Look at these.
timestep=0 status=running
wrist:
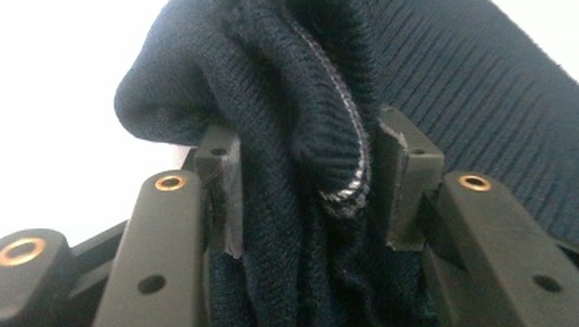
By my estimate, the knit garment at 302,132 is 0.087 m from the camera.
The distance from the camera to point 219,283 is 0.086 m.
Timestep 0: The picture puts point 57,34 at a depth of 0.140 m.
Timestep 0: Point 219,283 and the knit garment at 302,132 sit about 0.043 m from each other.
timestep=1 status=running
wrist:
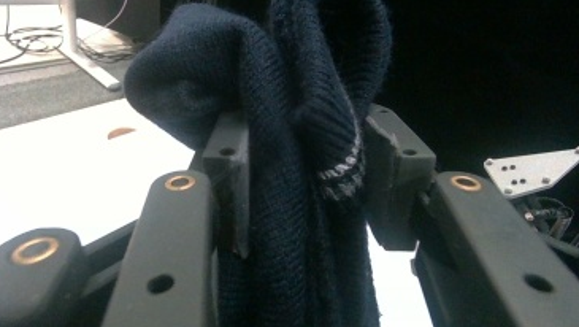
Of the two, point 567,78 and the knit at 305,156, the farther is point 567,78.
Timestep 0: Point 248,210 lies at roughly 0.087 m from the camera.
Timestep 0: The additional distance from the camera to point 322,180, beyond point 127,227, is 0.023 m.
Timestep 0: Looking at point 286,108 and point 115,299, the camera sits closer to point 115,299.
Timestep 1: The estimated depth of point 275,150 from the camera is 0.086 m.
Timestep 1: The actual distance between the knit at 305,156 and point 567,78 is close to 1.202 m.
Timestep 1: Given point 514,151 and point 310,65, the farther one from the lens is point 514,151.
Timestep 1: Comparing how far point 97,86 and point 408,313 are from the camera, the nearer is point 408,313.
